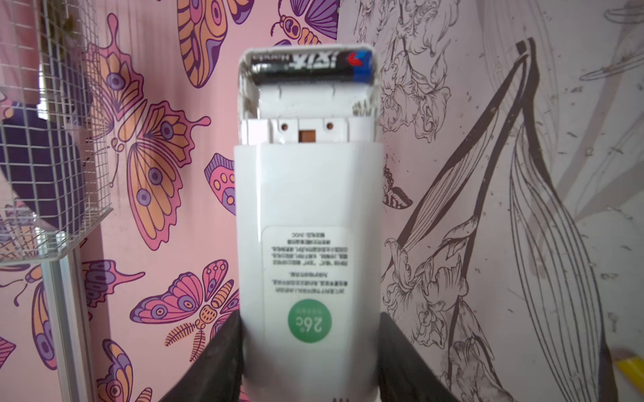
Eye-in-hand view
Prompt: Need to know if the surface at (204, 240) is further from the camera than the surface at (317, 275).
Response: yes

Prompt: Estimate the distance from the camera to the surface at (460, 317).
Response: 198 millimeters

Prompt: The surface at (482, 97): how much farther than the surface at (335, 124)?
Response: 102 millimeters

